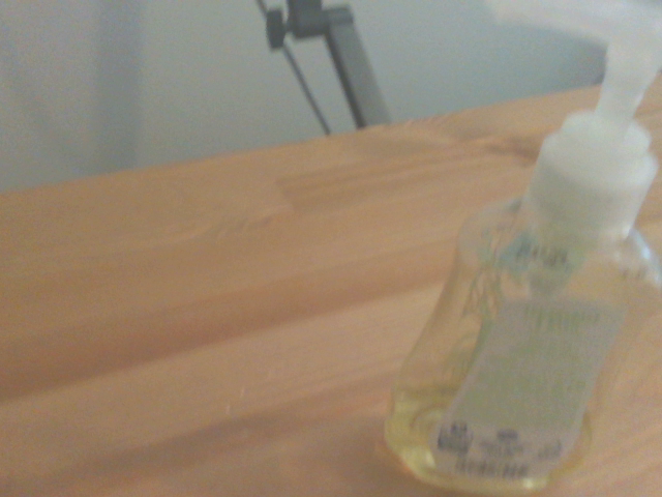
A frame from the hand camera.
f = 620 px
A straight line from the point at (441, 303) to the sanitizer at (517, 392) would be 4 cm long.
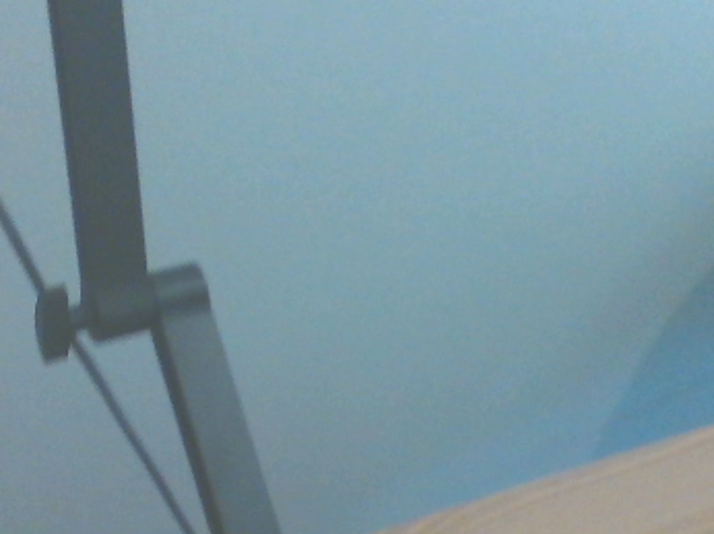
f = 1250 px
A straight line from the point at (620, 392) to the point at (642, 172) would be 22 cm long.
